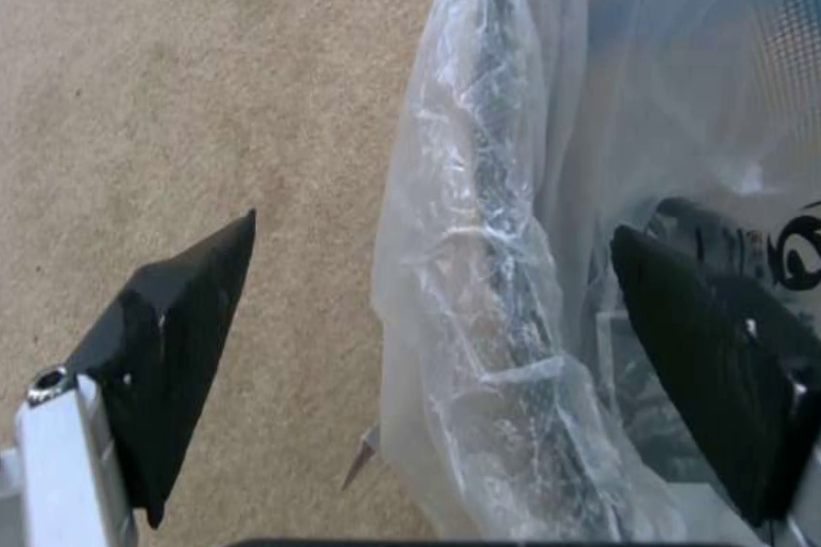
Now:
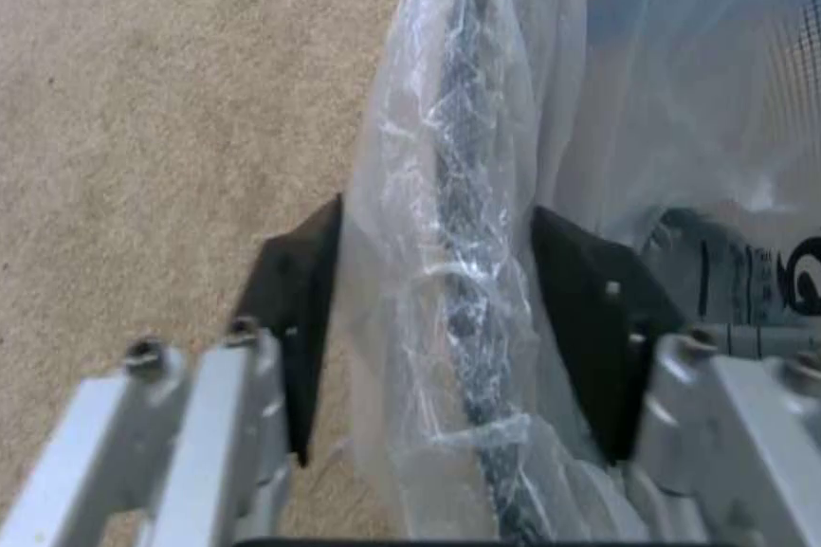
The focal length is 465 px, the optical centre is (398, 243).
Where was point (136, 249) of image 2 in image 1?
[161, 250]
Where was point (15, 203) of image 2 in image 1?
[46, 209]
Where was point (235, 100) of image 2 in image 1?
[253, 107]
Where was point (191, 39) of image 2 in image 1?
[210, 50]
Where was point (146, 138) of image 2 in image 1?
[169, 145]
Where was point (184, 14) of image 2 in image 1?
[203, 27]
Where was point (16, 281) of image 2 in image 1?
[48, 282]
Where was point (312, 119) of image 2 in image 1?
[326, 124]
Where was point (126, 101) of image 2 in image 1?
[149, 111]
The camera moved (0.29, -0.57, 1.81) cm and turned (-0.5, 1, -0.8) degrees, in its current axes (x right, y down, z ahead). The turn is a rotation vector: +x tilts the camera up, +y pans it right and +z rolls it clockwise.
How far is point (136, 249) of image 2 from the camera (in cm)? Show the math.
Match in image 1: (161, 250)
Lens distortion: small
Without the rotation = (161, 250) rotated by (0.5, -1, 0.8) degrees = (151, 243)
Parallax in x = 151 - 136 = 15 px
Pixels from centre = 151 - 398 = -247 px
Depth = (focal length * move right - pixels from centre * move ahead) / parallax = (465 * 0.29 - (-247) * 1.81) / 15 = (134.85 - (-447.07)) / 15 = 581.92 / 15 = 38.8 cm
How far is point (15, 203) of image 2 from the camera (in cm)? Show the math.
Match in image 1: (46, 209)
Lens distortion: small, but non-square pixels can throw off triangulation
Depth ~ 42.7 cm
